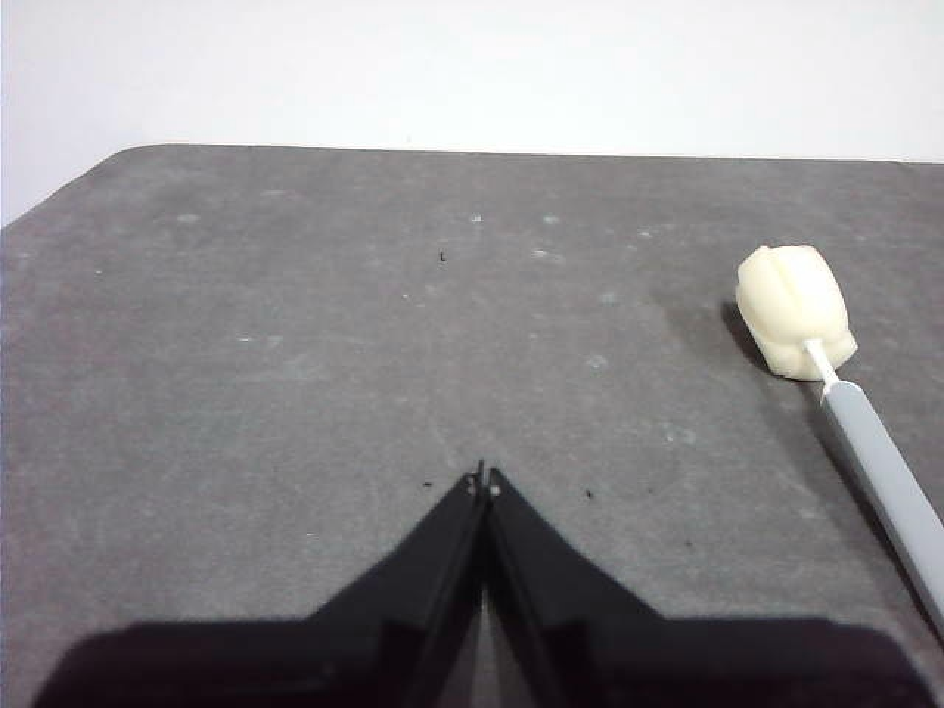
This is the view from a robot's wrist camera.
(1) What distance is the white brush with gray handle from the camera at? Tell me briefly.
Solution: 37 cm or so.
